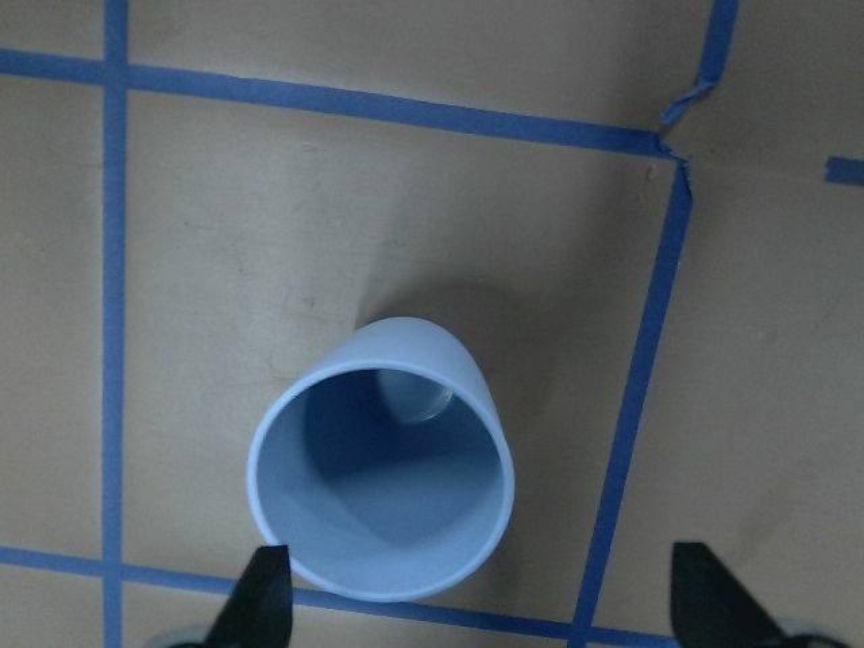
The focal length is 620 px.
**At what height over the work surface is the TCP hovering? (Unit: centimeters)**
13.0 centimeters

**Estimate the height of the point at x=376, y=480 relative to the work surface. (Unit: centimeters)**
4.5 centimeters

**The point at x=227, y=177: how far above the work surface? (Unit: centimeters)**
0.0 centimeters

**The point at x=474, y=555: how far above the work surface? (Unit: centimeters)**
10.1 centimeters

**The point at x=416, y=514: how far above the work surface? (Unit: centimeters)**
6.2 centimeters

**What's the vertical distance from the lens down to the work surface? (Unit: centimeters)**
27.0 centimeters

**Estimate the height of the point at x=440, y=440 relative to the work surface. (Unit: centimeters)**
1.8 centimeters

